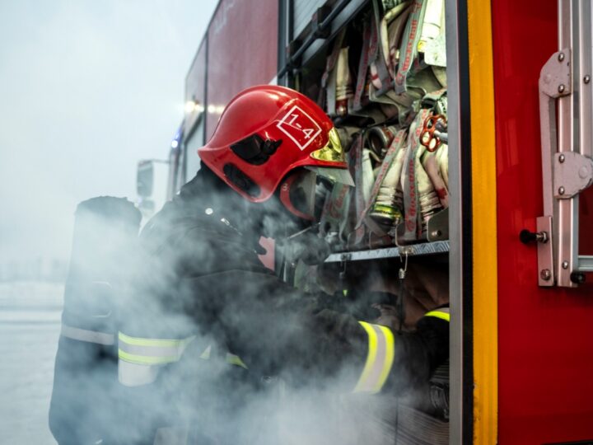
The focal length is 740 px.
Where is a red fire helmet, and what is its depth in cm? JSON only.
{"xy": [272, 141], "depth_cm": 159.9}
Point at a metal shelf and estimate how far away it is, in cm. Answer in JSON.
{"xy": [389, 252], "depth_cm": 167.9}
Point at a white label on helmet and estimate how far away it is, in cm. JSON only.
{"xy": [299, 127], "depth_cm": 163.6}
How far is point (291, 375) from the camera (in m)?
1.338
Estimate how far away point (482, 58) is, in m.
1.211
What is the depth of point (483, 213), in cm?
119.0
